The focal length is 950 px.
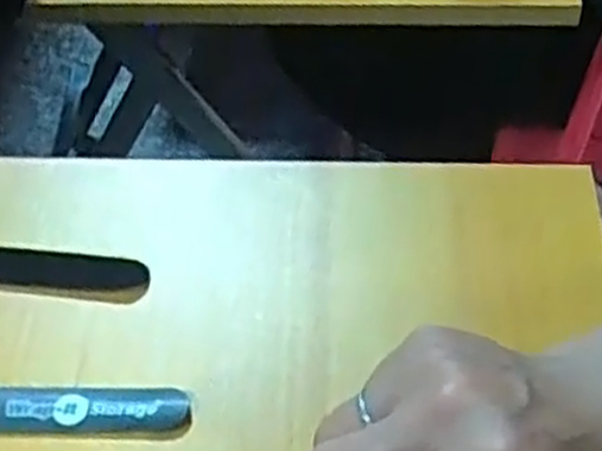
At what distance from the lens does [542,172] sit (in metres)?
0.433

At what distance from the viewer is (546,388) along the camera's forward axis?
293 mm

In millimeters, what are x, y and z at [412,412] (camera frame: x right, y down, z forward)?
(33, 55, 273)

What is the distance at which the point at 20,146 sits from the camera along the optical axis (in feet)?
4.078

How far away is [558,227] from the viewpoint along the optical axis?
43.4 centimetres

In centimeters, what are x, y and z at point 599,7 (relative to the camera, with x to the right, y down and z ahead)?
(22.6, -16.3, 72.3)

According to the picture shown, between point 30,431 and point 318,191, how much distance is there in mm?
164

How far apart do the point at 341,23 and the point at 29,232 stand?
0.258 m

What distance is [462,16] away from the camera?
0.584m

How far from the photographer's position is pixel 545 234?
0.435 metres

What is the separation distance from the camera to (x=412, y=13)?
57.9 centimetres

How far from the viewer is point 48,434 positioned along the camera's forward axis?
0.347 m

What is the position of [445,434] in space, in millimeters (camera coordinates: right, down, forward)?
(41, 60, 264)

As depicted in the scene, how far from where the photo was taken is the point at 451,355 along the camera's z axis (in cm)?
28.7
